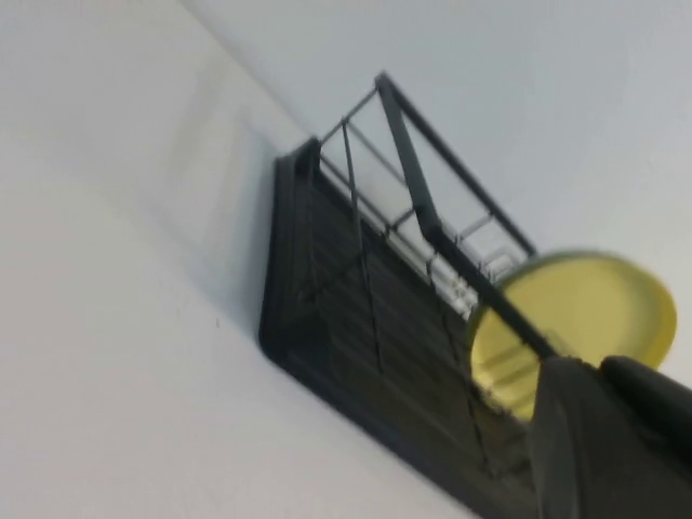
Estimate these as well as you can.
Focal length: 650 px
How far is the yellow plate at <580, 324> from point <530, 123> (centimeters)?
27.2 centimetres

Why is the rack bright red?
The rack isn't red; it is black.

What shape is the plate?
Round

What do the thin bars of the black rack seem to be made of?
Dark metal wire

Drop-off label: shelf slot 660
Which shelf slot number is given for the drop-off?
Slot 660

